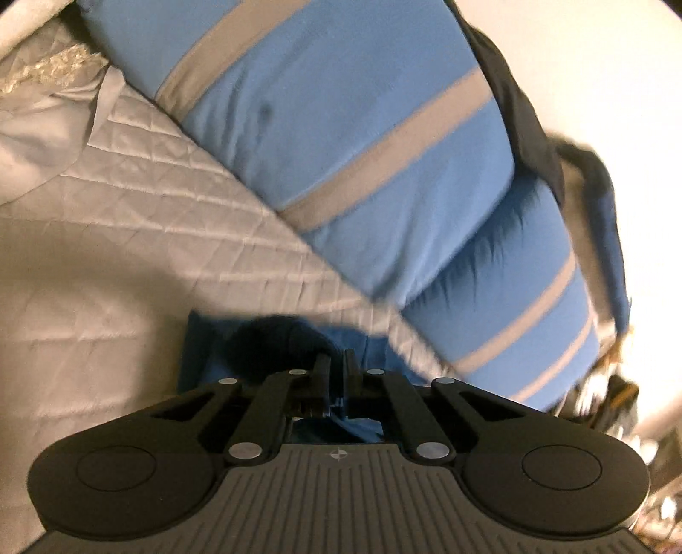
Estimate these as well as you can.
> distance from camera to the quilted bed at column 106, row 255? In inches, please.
The depth is 7 in.
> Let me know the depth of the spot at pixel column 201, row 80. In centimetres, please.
Close to 22 cm.
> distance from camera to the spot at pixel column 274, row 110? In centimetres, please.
The depth is 25 cm.
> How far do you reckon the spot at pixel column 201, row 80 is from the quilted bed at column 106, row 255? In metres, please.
I'd say 0.17 m.
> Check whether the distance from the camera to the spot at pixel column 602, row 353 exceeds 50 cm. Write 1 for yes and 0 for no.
1
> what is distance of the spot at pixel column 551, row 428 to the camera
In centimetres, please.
6 cm, roughly.
